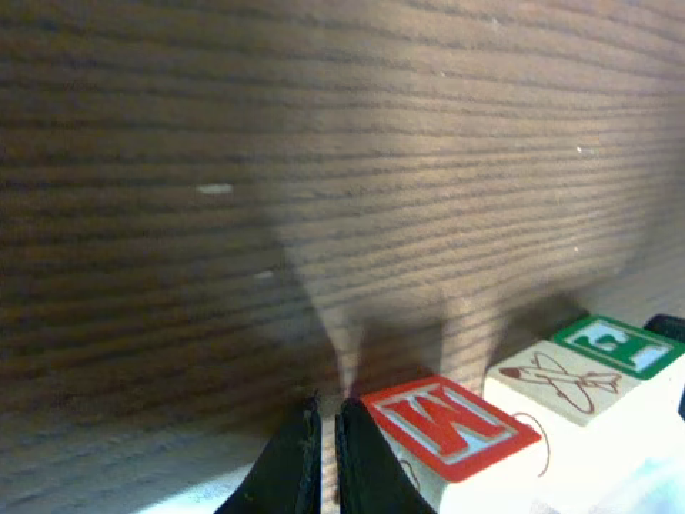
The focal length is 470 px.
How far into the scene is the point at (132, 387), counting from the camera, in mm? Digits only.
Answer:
73
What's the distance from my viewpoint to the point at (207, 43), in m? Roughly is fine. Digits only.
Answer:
0.07
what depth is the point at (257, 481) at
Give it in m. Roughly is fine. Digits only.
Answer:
0.06
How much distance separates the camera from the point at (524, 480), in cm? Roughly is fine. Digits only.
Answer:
9
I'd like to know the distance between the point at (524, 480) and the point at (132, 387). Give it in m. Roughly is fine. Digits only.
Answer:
0.08
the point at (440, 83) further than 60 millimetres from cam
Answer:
yes
